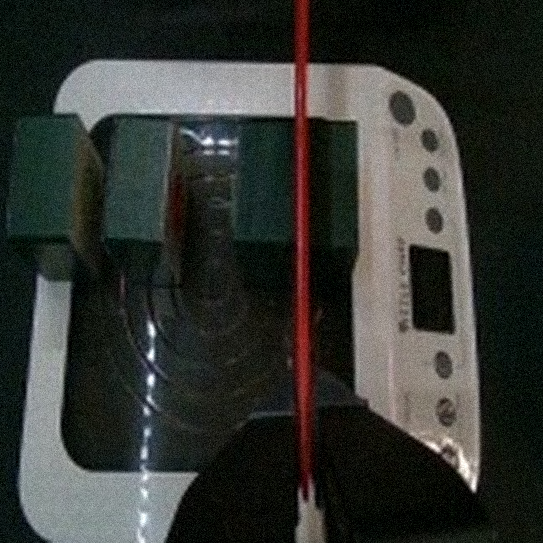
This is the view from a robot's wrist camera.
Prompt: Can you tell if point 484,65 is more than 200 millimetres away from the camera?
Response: Yes.

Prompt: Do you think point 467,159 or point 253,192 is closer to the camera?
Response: point 253,192

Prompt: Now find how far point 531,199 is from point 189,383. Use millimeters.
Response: 180

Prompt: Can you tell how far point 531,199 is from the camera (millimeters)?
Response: 259

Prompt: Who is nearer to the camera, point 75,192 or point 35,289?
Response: point 75,192

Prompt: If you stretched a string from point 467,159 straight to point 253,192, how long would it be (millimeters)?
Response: 132

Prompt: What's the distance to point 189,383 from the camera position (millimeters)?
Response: 221

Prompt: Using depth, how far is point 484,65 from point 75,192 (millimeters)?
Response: 209

